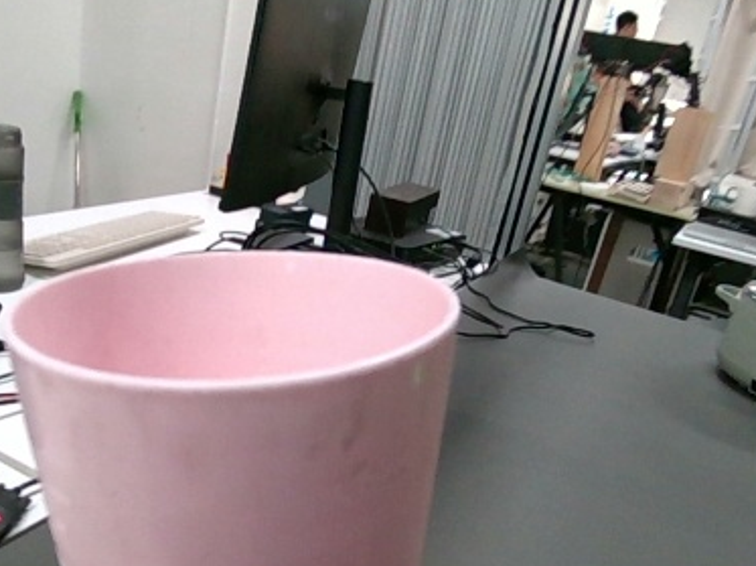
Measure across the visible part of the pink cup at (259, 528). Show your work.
Real size ≈ 5.5 cm
Endpoints: (53, 528), (424, 528)
Apparent size = 424 − 53 = 371 px
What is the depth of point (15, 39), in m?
2.456
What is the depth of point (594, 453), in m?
0.883
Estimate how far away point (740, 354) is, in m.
1.152
